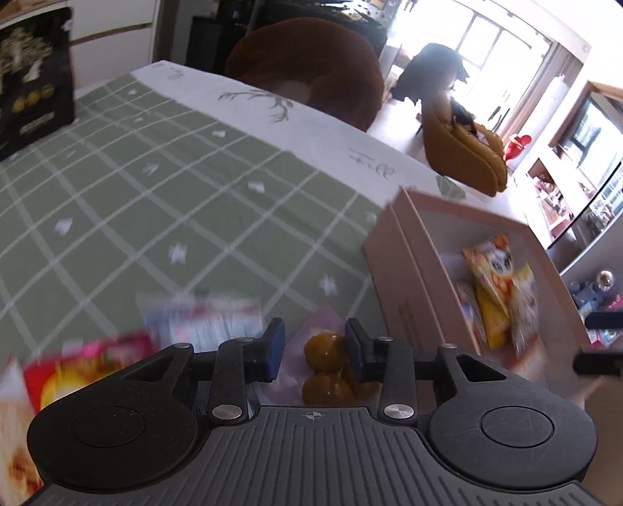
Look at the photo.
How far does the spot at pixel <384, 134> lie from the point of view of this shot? 248.9 centimeters
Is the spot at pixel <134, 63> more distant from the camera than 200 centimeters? No
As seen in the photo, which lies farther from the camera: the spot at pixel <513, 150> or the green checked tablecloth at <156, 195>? The spot at pixel <513, 150>
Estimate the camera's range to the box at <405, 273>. 19.0 centimeters
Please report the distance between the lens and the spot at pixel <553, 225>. 205.8 centimeters
